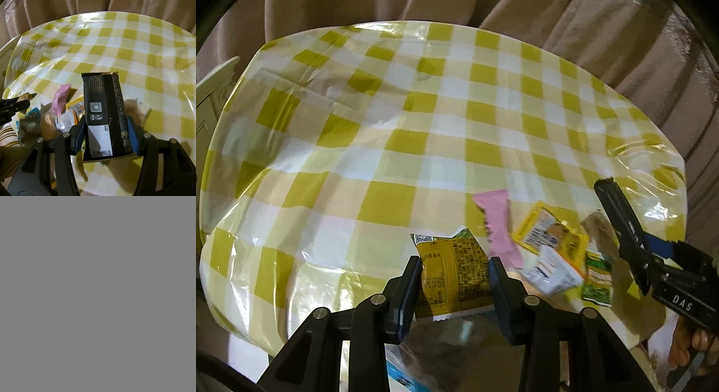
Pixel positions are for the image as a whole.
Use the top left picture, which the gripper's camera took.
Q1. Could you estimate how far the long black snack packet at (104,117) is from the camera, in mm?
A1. about 107 mm

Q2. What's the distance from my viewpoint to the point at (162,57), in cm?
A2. about 25.1 cm

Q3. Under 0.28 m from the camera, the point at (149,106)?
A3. yes

